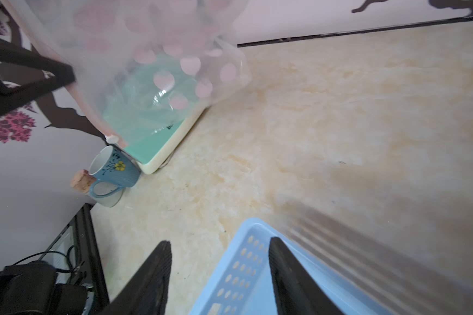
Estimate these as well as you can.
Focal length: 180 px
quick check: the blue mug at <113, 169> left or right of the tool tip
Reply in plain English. To line up with the blue mug at <113, 169>, the gripper must shift left.
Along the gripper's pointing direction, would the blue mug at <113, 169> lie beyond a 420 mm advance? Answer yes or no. no
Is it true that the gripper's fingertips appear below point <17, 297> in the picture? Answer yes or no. No.
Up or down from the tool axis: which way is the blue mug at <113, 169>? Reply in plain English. In the gripper's frame, the vertical direction toward the blue mug at <113, 169> is down.
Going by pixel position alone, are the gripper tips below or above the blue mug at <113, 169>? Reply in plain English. In the picture, the gripper tips are below the blue mug at <113, 169>.
